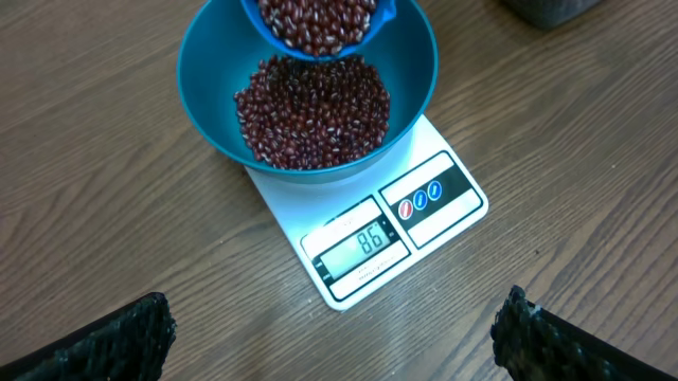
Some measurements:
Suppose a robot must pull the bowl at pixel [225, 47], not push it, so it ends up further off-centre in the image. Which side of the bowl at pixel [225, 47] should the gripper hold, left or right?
left

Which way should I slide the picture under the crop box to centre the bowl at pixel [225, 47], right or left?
right

